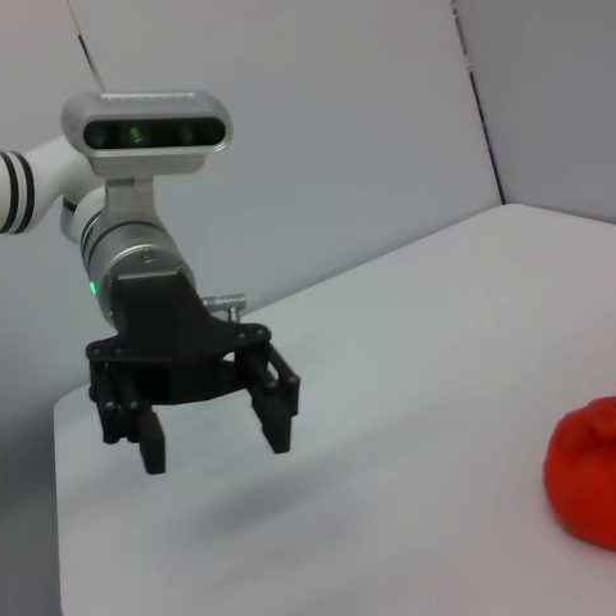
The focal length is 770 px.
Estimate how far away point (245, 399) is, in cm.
71.2
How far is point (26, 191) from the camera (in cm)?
56.0
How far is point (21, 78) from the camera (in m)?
0.79
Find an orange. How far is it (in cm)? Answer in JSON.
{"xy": [588, 476], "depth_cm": 40.7}
